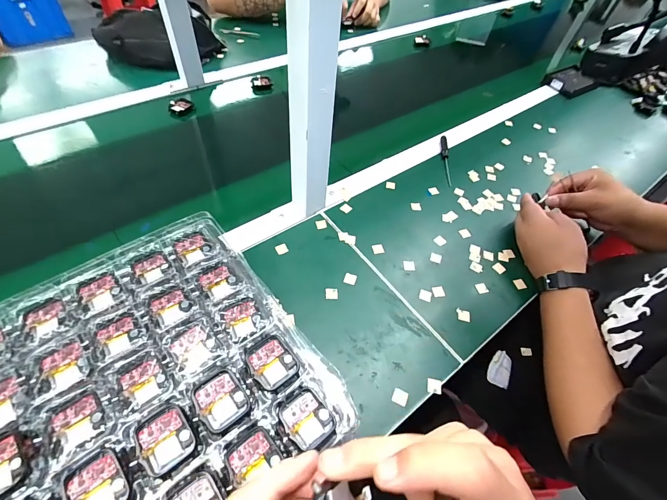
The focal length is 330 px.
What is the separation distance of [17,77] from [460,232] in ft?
3.442

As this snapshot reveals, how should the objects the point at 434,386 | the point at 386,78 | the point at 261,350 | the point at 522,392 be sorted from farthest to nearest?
the point at 386,78
the point at 522,392
the point at 434,386
the point at 261,350

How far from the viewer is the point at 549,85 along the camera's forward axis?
86.3cm

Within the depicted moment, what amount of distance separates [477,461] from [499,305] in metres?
0.373

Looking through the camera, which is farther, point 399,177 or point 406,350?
point 399,177

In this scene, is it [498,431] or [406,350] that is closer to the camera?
[406,350]

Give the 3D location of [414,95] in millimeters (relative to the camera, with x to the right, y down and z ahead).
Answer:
(492, -938, 2017)

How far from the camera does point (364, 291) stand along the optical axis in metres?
0.458

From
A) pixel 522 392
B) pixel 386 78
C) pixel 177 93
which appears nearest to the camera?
pixel 522 392

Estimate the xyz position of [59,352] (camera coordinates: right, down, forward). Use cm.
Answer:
(-24.9, 9.3, 30.2)

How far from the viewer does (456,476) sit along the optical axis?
0.455 ft

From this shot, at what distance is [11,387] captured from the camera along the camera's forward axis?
283 millimetres

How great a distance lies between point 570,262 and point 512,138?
0.377 metres

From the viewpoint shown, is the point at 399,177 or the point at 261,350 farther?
the point at 399,177

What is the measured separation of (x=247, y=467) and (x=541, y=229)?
461mm

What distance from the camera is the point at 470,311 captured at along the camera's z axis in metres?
0.459

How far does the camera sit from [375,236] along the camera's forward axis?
0.522 m

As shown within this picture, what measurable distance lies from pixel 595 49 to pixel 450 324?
34.2 cm

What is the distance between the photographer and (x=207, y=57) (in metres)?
0.819

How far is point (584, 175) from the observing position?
0.517 m

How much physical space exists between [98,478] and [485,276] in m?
0.486

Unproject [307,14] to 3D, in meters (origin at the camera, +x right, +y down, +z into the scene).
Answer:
(-0.024, -0.217, 0.307)

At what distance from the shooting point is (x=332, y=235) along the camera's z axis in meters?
0.514
